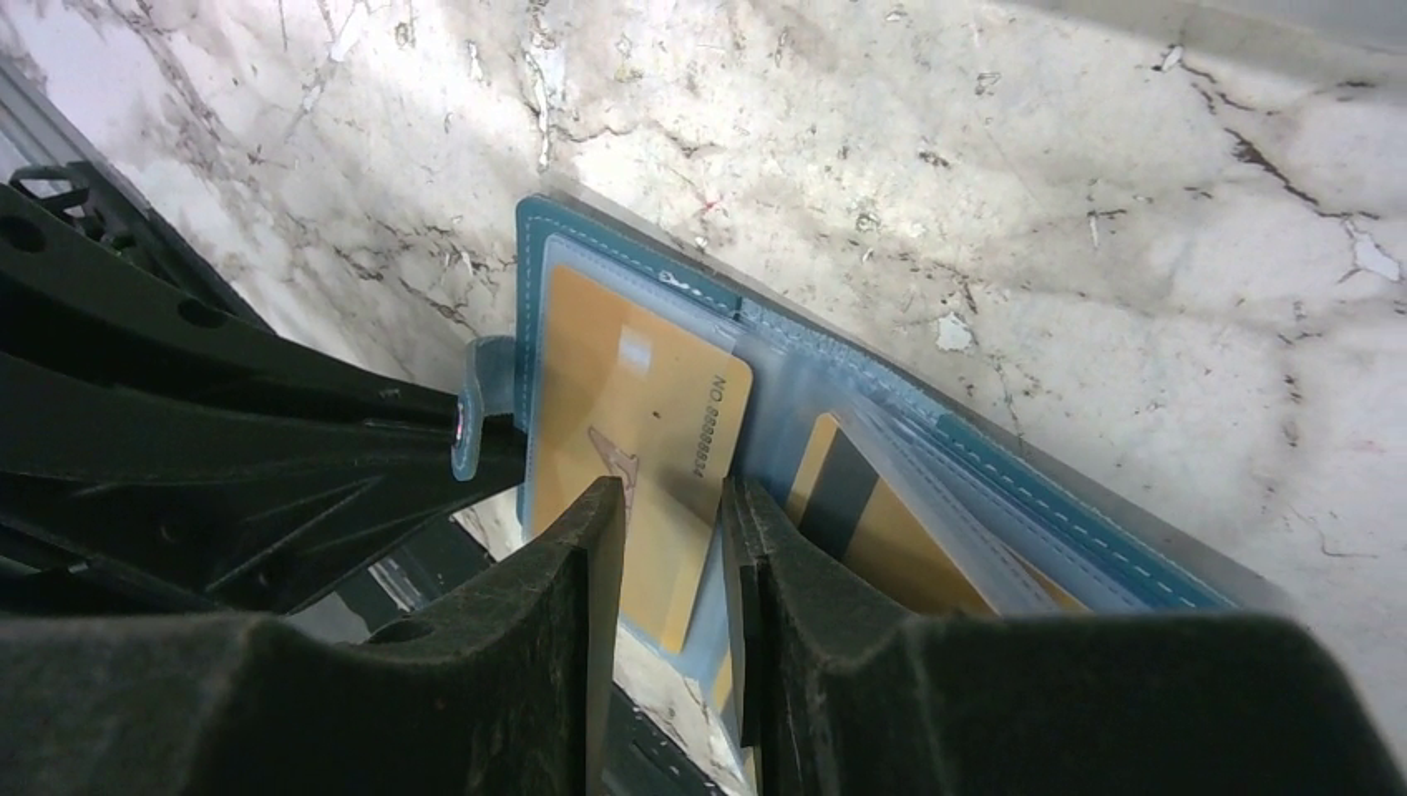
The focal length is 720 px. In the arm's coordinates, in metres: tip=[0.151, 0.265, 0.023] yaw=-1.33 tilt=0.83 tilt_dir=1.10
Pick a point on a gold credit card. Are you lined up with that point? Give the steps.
Gold credit card: pixel (642, 385)
Going straight down, the gripper lands at: (695, 480)
Offset right in the picture ≈ -0.014 m
Offset up in the picture ≈ 0.019 m
Picture right, in the arm's axes = (cos(yaw), sin(yaw)) = (cos(-1.33), sin(-1.33)) = (0.238, -0.971)
Picture up, in the arm's axes = (-sin(yaw), cos(yaw)) = (0.971, 0.238)
Move = offset right * picture right + offset up * picture up = -0.014 * (0.238, -0.971) + 0.019 * (0.971, 0.238) = (0.015, 0.018) m
Goal = tip + move = (0.151, 0.265) + (0.015, 0.018) = (0.166, 0.283) m
Length of the move = sqrt(0.015^2 + 0.018^2) = 0.023 m
Lined up (within 0.02 m)? 0.023 >= 0.02, so no
